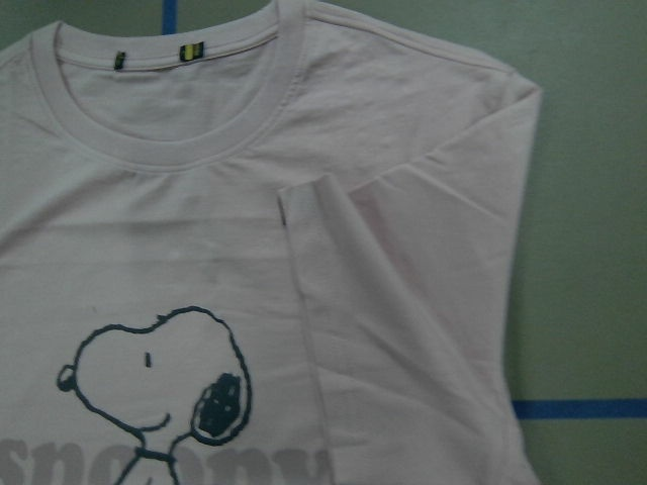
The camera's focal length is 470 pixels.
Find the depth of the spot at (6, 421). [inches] around 11.1in
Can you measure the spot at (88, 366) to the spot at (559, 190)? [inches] around 11.5in
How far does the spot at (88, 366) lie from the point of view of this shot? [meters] around 0.280m
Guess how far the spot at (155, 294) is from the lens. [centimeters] around 28.2cm
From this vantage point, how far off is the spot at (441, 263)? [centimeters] around 26.0cm
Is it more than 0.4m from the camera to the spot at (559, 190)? no
